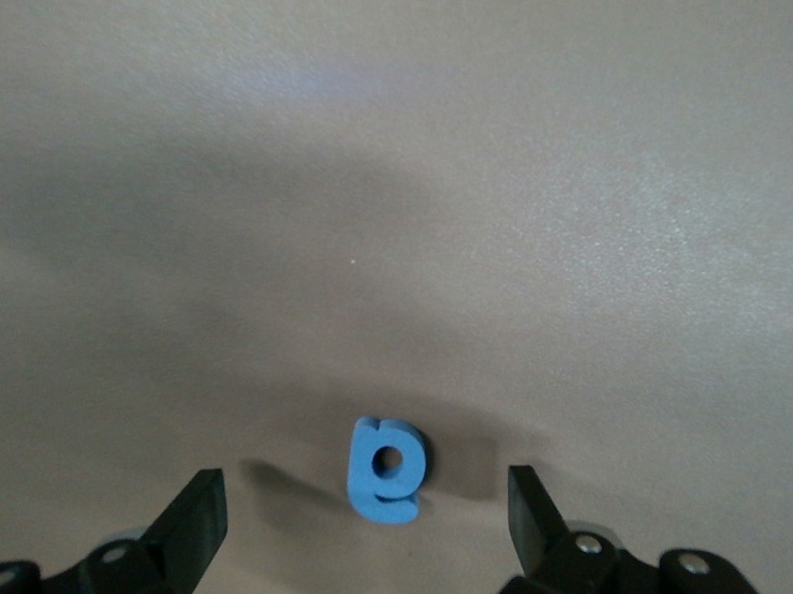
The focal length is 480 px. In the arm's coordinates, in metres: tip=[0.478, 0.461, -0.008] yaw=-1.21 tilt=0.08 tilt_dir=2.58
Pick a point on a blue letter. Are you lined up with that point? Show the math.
Blue letter: at (381, 491)
Going straight down, the gripper lands at: (367, 473)
Error right in the picture ≈ 0.006 m
Error up in the picture ≈ 0.001 m
Picture right, in the arm's axes = (cos(yaw), sin(yaw)) = (cos(-1.21), sin(-1.21)) = (0.353, -0.936)
Picture up, in the arm's axes = (-sin(yaw), cos(yaw)) = (0.936, 0.353)
Move = error right × picture right + error up × picture up = 0.006 × (0.353, -0.936) + 0.001 × (0.936, 0.353) = (0.003, -0.005) m
Goal = tip + move = (0.478, 0.461) + (0.003, -0.005) = (0.481, 0.456) m
Length of the move = √(0.003² + (-0.005)²) = 0.006 m
Lined up (within 0.02 m)? 0.006 < 0.02, so yes
